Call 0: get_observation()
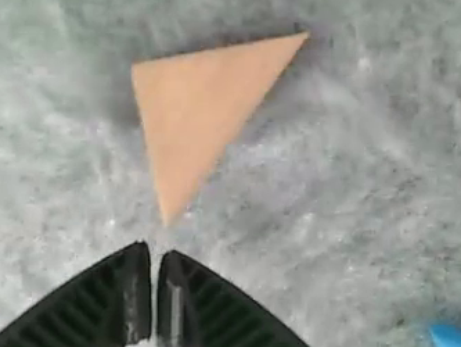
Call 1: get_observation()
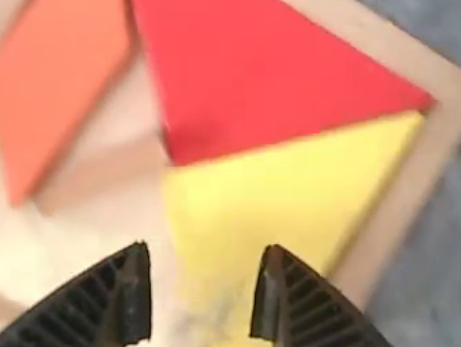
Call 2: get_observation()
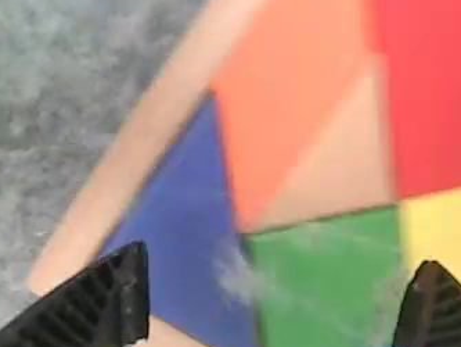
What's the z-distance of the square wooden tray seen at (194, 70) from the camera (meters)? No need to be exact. about 0.14 m
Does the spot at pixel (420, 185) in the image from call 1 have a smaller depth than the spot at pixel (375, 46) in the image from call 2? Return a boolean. false
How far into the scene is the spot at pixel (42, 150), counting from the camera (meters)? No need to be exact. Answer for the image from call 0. about 0.14 m
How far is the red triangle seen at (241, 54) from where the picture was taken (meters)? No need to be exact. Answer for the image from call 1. about 0.16 m
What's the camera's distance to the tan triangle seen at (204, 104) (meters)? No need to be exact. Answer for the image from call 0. about 0.13 m
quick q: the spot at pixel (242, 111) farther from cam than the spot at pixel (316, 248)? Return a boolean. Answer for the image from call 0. false
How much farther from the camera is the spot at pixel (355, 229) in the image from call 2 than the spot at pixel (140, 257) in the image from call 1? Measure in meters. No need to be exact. 0.03 m
